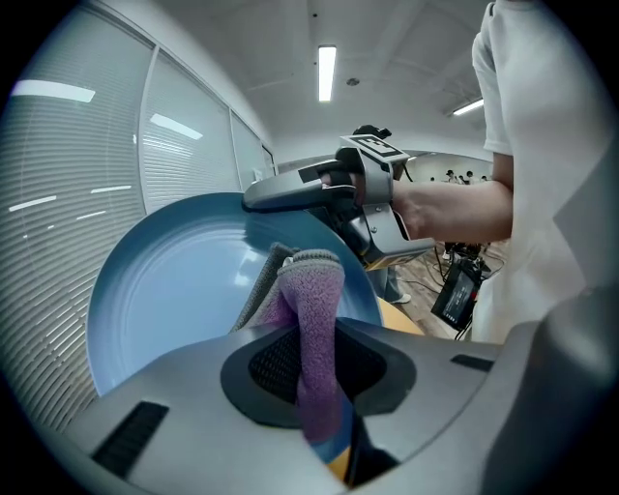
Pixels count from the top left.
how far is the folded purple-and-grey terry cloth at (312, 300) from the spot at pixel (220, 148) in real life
distance from the spot at pixel (220, 148) to the folded purple-and-grey terry cloth at (312, 300) is roughly 5.3 feet
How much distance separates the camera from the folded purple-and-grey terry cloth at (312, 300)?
The folded purple-and-grey terry cloth at (312, 300) is at a depth of 0.3 feet.
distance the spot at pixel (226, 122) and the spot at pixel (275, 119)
Between the spot at pixel (226, 122) and the spot at pixel (275, 119), the distance is 7.7 feet.
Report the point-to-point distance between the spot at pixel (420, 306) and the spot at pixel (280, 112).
The distance separating the spot at pixel (420, 306) and the spot at pixel (280, 112) is roughly 14.6 feet.
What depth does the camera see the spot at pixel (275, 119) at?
The spot at pixel (275, 119) has a depth from the camera of 9.2 feet.
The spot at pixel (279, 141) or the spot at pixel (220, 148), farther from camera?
Between the spot at pixel (220, 148) and the spot at pixel (279, 141), the one that lies farther from the camera is the spot at pixel (279, 141).
